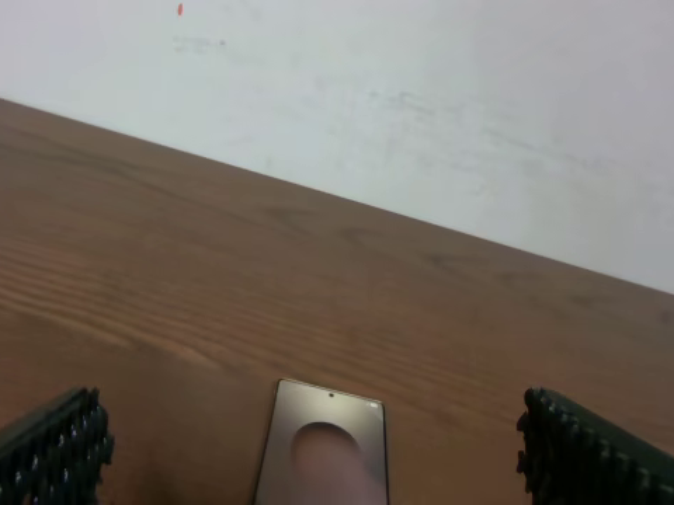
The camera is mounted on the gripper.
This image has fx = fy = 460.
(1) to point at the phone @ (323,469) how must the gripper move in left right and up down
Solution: Right by 0.1cm, down by 16.4cm
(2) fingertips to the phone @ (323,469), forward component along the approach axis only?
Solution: About 11.7cm
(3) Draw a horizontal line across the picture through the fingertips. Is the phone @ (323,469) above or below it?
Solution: Below
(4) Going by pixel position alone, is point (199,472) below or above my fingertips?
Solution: Below
